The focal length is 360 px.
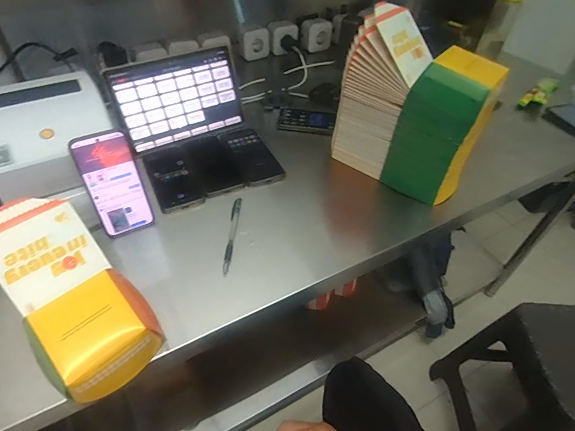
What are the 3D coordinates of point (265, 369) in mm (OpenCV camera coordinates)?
(-73, 493, 1142)

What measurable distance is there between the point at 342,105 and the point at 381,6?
0.538 ft

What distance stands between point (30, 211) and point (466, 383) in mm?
1329

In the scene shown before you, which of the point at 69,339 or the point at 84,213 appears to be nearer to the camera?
the point at 69,339

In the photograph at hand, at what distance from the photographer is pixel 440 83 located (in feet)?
1.703

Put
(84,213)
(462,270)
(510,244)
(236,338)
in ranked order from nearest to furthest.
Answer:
(84,213) < (236,338) < (462,270) < (510,244)

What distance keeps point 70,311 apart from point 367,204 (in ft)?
1.811

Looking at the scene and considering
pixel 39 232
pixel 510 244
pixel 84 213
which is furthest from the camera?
pixel 510 244

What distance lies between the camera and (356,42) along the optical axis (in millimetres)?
580

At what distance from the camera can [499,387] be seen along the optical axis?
1164 mm

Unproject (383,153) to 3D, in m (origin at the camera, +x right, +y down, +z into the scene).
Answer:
(0.172, -0.113, 0.649)

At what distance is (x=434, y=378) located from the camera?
1.214 metres

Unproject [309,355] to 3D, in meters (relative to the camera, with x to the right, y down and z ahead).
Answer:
(0.070, 0.461, 1.176)

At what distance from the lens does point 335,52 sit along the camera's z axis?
108.4cm

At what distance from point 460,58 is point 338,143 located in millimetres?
241

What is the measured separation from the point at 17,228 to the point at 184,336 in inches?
14.04

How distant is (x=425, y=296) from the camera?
1.211 m

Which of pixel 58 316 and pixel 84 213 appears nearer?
pixel 58 316

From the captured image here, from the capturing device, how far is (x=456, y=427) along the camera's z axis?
1116 mm

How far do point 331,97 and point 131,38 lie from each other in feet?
1.790

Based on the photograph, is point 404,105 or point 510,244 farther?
point 510,244

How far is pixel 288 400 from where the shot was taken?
103.0 centimetres

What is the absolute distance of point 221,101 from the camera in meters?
0.750
